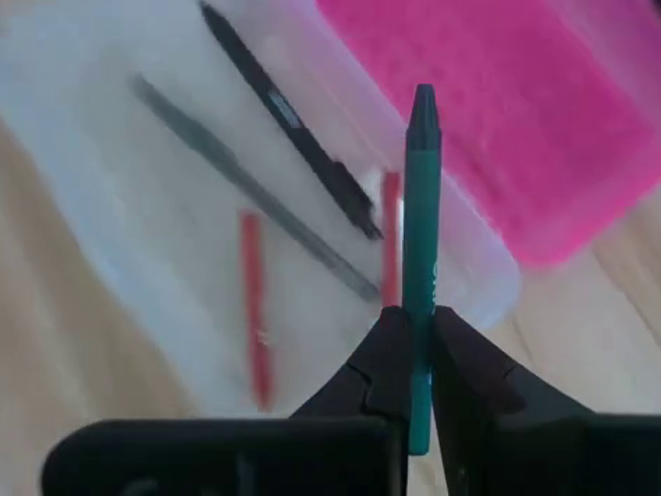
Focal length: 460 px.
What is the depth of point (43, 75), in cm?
22.0
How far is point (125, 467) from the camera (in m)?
0.036
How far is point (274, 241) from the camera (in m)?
0.214
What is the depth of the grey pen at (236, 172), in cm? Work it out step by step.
True size ~ 15.9 cm
Opposite edges: (134, 82), (378, 297)
Size in pixels = sqrt((378 - 134)**2 + (297 - 82)**2) = 325 px
Distance = focal length * true size / size in pixels = 460 * 15.9 / 325 = 22.5 cm
